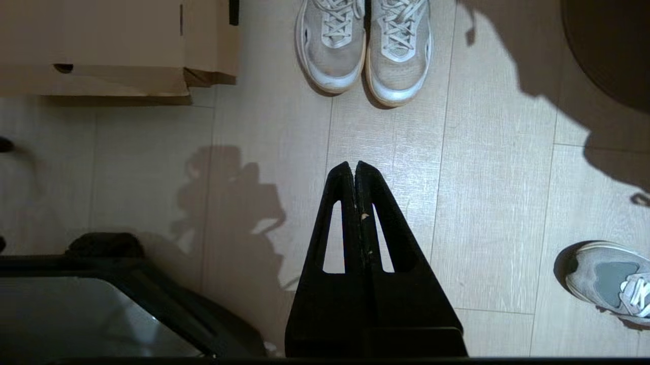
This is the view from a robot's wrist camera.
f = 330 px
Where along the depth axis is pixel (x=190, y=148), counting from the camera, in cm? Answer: roughly 57.9 cm
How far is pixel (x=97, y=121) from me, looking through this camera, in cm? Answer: roughly 57.4 cm
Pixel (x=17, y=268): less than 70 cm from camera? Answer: yes
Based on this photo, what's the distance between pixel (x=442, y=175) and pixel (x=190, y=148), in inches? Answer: roughly 17.8 in
